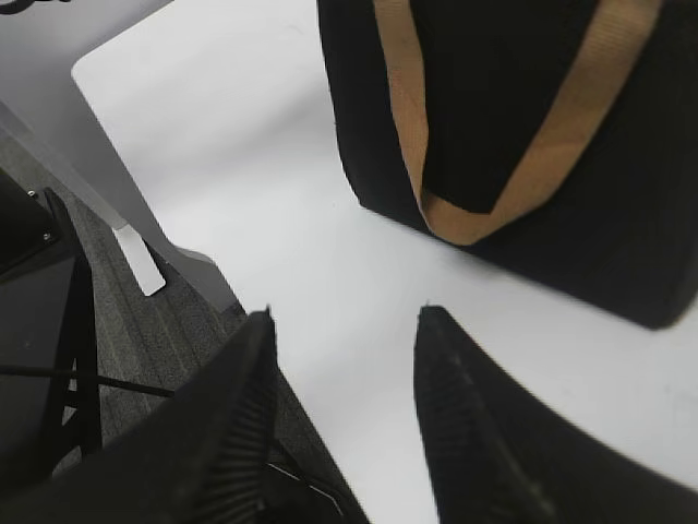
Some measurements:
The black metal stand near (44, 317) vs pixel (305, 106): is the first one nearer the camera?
Yep
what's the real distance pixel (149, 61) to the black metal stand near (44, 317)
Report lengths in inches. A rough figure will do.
15 inches
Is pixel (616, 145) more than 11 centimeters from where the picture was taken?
Yep
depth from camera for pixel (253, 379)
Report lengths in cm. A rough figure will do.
9 centimeters
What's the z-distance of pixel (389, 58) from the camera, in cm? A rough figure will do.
32 centimeters
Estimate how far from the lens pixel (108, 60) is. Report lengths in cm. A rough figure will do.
72 centimeters
